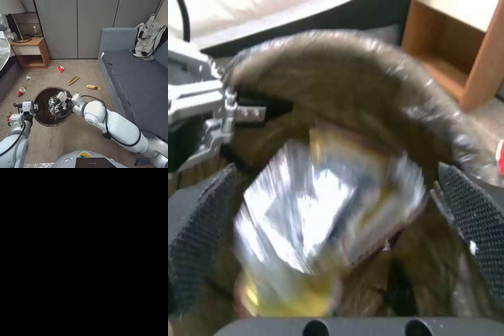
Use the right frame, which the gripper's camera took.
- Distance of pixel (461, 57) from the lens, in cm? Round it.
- Its depth is about 134cm.
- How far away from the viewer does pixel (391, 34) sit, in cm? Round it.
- 119cm.
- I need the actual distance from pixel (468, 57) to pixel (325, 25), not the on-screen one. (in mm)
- Looks like 860mm.
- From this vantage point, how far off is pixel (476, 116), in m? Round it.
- Roughly 1.13m from the viewpoint.
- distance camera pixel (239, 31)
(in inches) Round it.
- Pixel (239, 31) sits about 30in away.
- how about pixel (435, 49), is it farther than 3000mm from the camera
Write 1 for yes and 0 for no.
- 0
